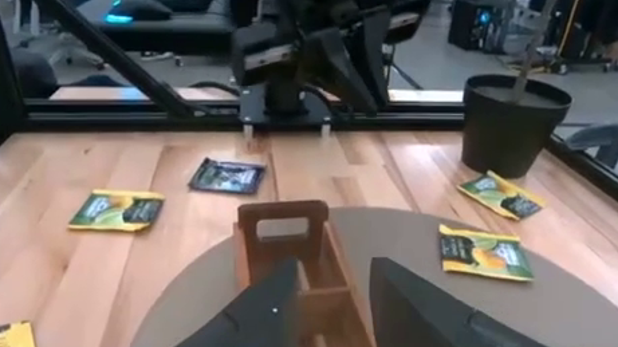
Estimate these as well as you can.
Say the depth of the spot at pixel (39, 310). Use a full sentence. The spot at pixel (39, 310) is at a depth of 31 cm.
Any idea how far the spot at pixel (535, 276) is from the spot at pixel (99, 97)? Use a full sentence. A string stretched from the spot at pixel (535, 276) to the spot at pixel (99, 97) would measure 62 cm.
the spot at pixel (306, 28) vs the spot at pixel (284, 275), which is further away
Use a full sentence. Between the spot at pixel (306, 28) and the spot at pixel (284, 275), the one lying at greater depth is the spot at pixel (306, 28).
Depth to the spot at pixel (491, 54), please. Use a full sentence. In this image, the depth of the spot at pixel (491, 54) is roughly 460 cm.
Is the spot at pixel (99, 97) more in the foreground than the spot at pixel (530, 346)? Yes or no? no
I'm wondering how far the spot at pixel (530, 346) is from the spot at pixel (306, 28). Use a full sentence. The distance of the spot at pixel (306, 28) from the spot at pixel (530, 346) is about 33 cm.
Report the depth value at the spot at pixel (535, 276). Use a full sentence. Relative to the camera, the spot at pixel (535, 276) sits at a depth of 38 cm.
